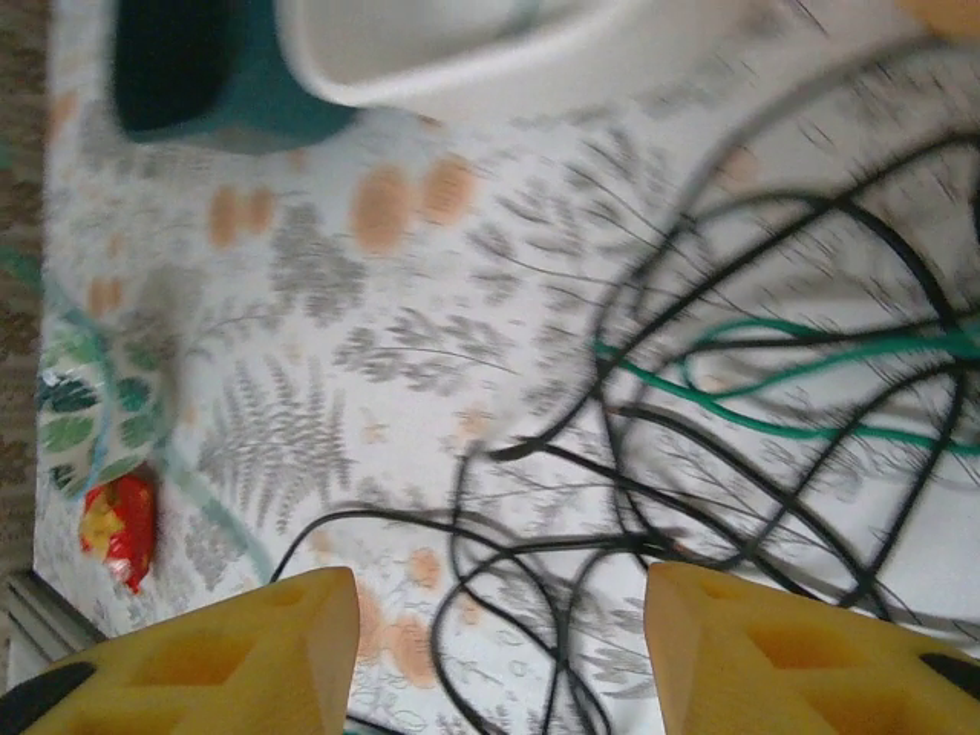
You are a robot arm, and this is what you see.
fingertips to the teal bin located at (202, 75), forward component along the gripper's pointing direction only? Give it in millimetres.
317
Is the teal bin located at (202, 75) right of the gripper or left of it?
left
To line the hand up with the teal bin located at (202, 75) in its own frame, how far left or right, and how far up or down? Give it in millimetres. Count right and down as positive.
-169, -80
